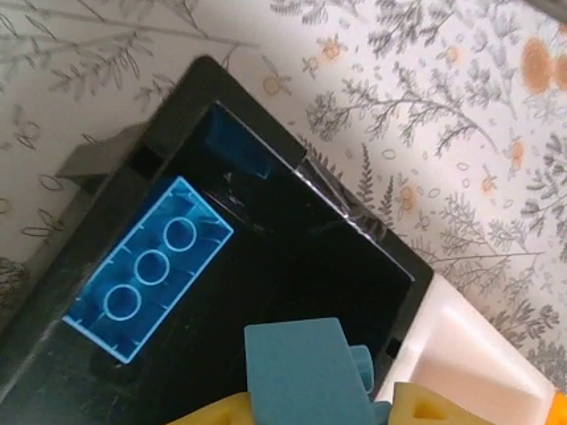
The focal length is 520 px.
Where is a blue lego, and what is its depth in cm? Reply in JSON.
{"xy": [151, 268], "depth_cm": 18.8}
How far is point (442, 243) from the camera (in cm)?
32.4
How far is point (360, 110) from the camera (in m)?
0.276
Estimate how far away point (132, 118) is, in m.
0.204
